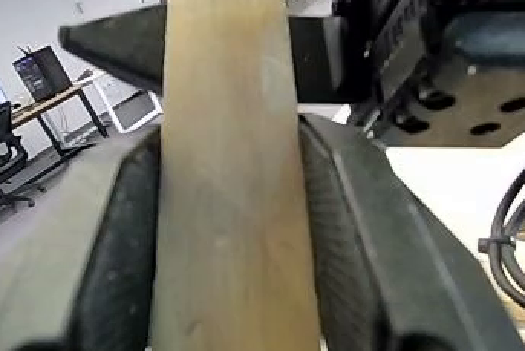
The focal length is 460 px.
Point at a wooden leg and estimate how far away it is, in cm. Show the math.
Pixel: (228, 230)
Endpoints: (159, 212), (306, 212)
Span in pixels = 306 - 159 = 147 px
True span: about 2.6 cm
Depth = focal length * true span / span in pixels = 460 * 2.6 / 147 = 8.1 cm
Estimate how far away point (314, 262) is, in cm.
8.0
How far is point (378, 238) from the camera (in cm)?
6.0
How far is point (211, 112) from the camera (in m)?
0.091
